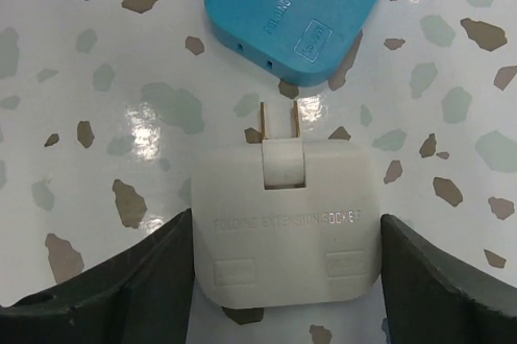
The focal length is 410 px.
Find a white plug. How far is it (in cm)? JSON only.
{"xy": [286, 210], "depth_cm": 13.4}
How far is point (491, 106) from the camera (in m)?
0.166
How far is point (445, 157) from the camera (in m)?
0.162
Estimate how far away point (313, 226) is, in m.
0.135
